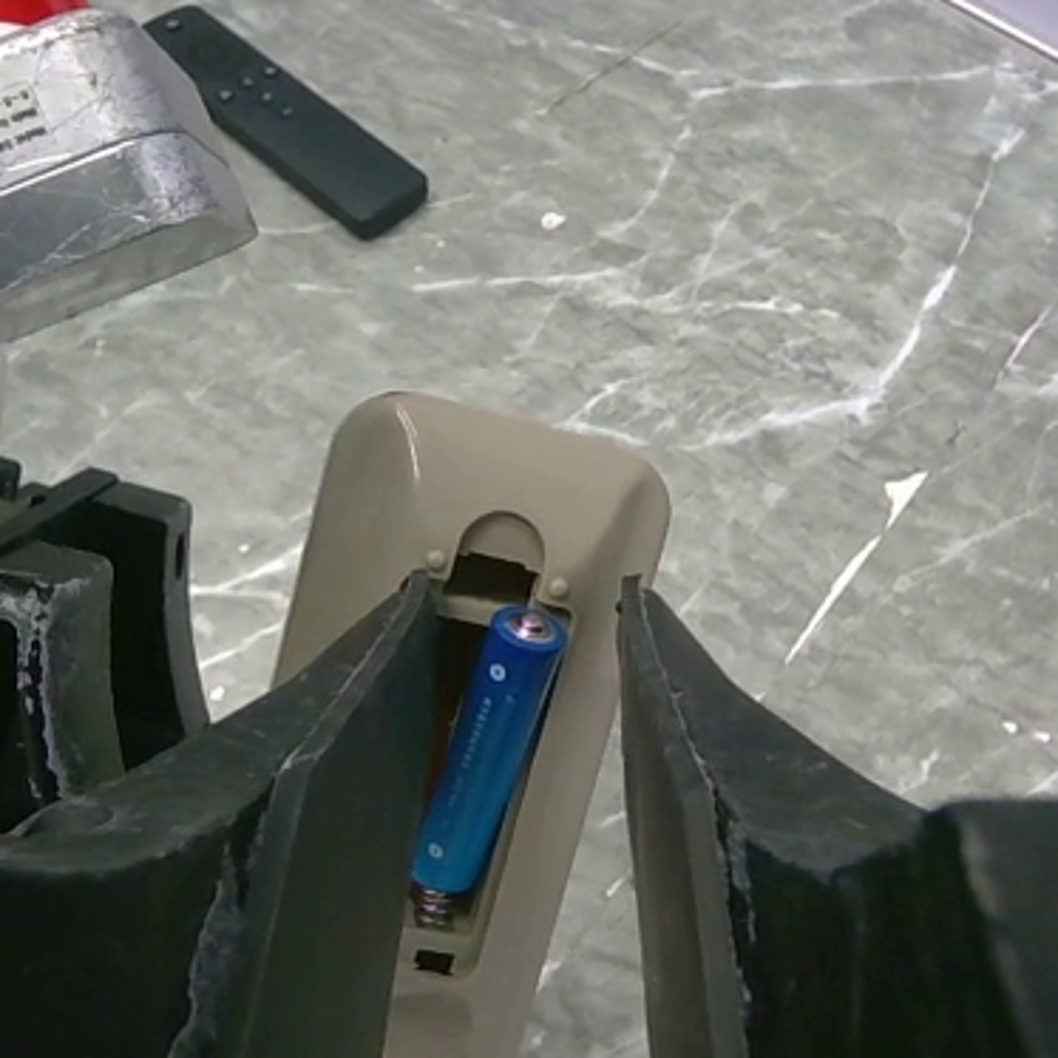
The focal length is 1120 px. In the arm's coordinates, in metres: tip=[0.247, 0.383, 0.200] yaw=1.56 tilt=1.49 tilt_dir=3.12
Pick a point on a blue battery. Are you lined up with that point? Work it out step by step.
Blue battery: pixel (486, 753)
Going straight down, the gripper lands at: (519, 614)
Offset right in the image: about -0.004 m
Offset up in the image: about -0.016 m
Image right, in the arm's axes = (cos(yaw), sin(yaw)) = (cos(1.56), sin(1.56)) = (0.011, 1.000)
Image up, in the arm's axes = (-sin(yaw), cos(yaw)) = (-1.000, 0.011)
Move = offset right * image right + offset up * image up = -0.004 * (0.011, 1.000) + (-0.016) * (-1.000, 0.011) = (0.016, -0.004) m
New position = tip + move = (0.247, 0.383) + (0.016, -0.004) = (0.263, 0.379) m
Distance to move = sqrt(0.016^2 + (-0.004)^2) = 0.016 m
Lined up (within 0.02 m)? 0.016 < 0.02, so yes
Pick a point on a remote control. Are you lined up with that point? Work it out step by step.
Remote control: pixel (483, 526)
Going straight down, the gripper lands at: (519, 614)
Offset right in the image: about -0.005 m
Offset up in the image: about 0.010 m
Image right, in the arm's axes = (cos(yaw), sin(yaw)) = (cos(1.56), sin(1.56)) = (0.011, 1.000)
Image up, in the arm's axes = (-sin(yaw), cos(yaw)) = (-1.000, 0.011)
Move = offset right * image right + offset up * image up = -0.005 * (0.011, 1.000) + 0.010 * (-1.000, 0.011) = (-0.010, -0.005) m
New position = tip + move = (0.247, 0.383) + (-0.010, -0.005) = (0.237, 0.378) m
Distance to move = sqrt((-0.010)^2 + (-0.005)^2) = 0.011 m
Lined up (within 0.02 m)? 0.011 < 0.02, so yes
